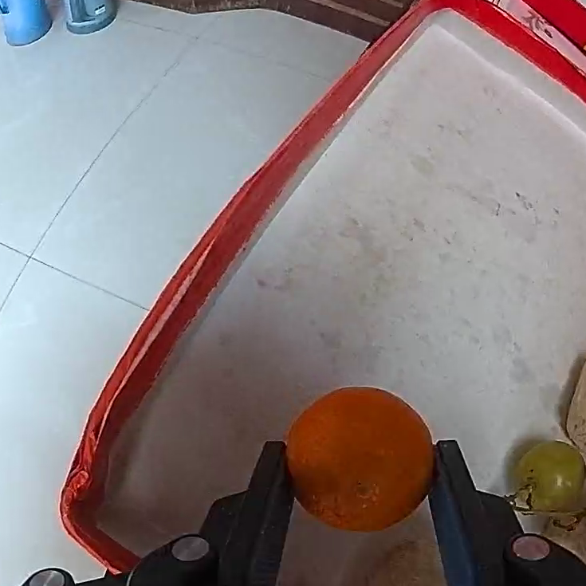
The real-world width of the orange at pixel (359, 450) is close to 0.033 m.
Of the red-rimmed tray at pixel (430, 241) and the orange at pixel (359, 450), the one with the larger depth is the red-rimmed tray.
